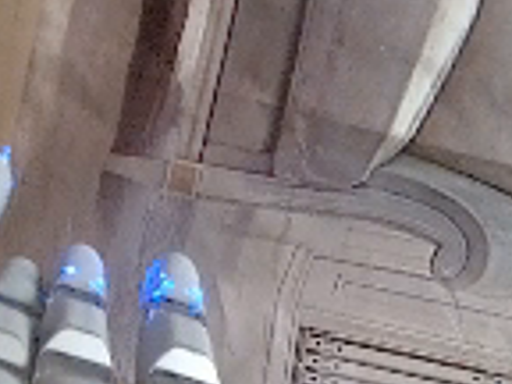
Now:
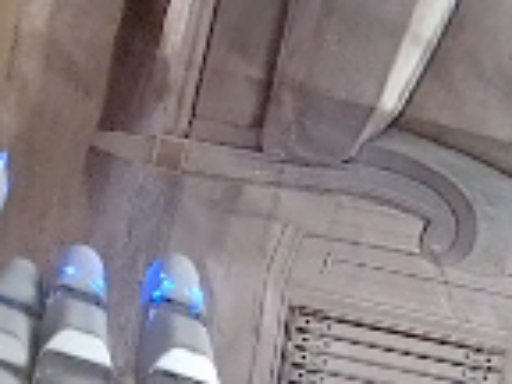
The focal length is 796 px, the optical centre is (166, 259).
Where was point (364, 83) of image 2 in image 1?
[376, 109]
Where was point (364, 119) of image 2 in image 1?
[375, 144]
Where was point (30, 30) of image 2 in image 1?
[45, 54]
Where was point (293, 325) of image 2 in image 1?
[303, 346]
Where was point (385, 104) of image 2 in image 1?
[396, 131]
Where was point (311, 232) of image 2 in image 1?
[320, 255]
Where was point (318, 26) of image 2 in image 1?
[330, 53]
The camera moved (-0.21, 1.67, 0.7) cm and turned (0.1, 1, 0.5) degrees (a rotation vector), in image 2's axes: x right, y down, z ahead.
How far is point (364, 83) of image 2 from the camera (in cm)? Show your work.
Same point in image 1: (376, 109)
Lens distortion: small, but non-square pixels can throw off triangulation
Depth by eye ≈ 56.7 cm
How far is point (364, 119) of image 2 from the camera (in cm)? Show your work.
Same point in image 1: (375, 144)
Lens distortion: small, but non-square pixels can throw off triangulation
Depth by eye ≈ 57.7 cm
